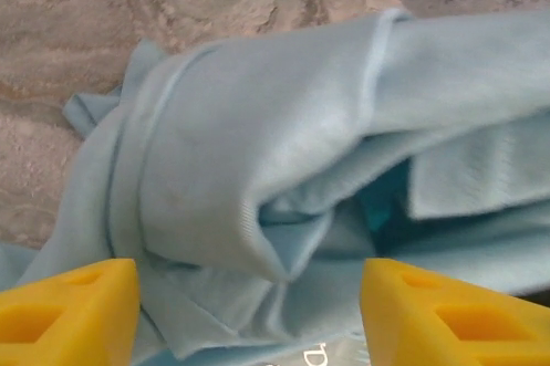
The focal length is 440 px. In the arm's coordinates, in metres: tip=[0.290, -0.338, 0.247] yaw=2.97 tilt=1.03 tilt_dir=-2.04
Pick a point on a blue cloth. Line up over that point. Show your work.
Blue cloth: pixel (249, 166)
Going straight down, the gripper lands at: (209, 296)
Error right in the picture ≈ -0.008 m (measured in the arm's xy plane; from this camera angle, the point appears right of the landing spot)
Error up in the picture ≈ 0.020 m
Picture right, in the arm's axes = (cos(yaw), sin(yaw)) = (cos(2.97), sin(2.97)) = (-0.985, 0.171)
Picture up, in the arm's axes = (-sin(yaw), cos(yaw)) = (-0.171, -0.985)
Move = error right × picture right + error up × picture up = -0.008 × (-0.985, 0.171) + 0.020 × (-0.171, -0.985) = (0.004, -0.021) m
Target = tip + move = (0.290, -0.338) + (0.004, -0.021) = (0.294, -0.359) m
Length of the move = √(0.004² + (-0.021)²) = 0.021 m
Lined up before the move (within 0.02 m)? 0.021 ≥ 0.02, so no
